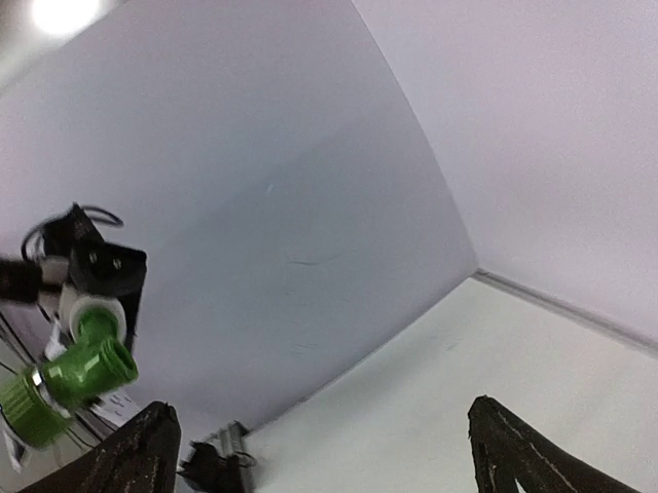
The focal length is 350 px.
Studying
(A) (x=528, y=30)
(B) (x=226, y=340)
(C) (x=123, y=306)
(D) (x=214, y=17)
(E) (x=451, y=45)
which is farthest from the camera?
(B) (x=226, y=340)

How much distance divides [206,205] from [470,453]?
652 mm

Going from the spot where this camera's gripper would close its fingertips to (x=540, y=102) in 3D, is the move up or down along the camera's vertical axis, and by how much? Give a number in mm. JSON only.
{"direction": "up", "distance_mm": 271}

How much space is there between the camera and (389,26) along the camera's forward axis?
631 mm

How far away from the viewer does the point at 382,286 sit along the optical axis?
2.669ft

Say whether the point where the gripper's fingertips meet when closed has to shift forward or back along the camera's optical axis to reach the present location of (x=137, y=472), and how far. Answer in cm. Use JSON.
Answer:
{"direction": "back", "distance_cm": 2.9}

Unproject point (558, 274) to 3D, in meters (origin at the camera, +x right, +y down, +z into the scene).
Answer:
(0.479, 0.056, 0.605)

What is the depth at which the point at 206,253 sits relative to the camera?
0.69m

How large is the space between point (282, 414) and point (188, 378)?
0.24m

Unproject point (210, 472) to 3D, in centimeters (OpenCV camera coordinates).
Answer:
(-20.8, 42.4, 55.0)

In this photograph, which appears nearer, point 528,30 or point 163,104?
point 528,30

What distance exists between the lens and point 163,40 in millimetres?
577

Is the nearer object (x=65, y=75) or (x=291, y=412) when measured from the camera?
(x=65, y=75)

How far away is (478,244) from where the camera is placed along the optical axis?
33.15 inches

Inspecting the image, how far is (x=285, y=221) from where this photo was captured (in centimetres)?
72.2

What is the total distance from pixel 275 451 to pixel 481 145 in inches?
30.29

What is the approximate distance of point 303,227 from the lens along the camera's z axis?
735 millimetres

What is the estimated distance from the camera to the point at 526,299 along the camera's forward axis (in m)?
0.69

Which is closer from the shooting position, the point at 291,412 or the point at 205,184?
the point at 205,184

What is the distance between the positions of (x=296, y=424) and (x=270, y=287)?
1.053ft

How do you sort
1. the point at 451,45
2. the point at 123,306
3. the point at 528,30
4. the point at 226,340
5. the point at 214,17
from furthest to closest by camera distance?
1. the point at 226,340
2. the point at 214,17
3. the point at 451,45
4. the point at 528,30
5. the point at 123,306

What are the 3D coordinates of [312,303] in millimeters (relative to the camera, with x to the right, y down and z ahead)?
(-20, 124, 772)

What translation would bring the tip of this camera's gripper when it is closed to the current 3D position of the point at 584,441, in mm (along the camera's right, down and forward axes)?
(379, 230, 267)

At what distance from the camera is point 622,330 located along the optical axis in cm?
46.4

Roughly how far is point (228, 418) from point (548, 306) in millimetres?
769

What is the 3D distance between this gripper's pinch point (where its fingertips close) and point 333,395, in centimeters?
72.8

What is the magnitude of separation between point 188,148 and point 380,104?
0.42m
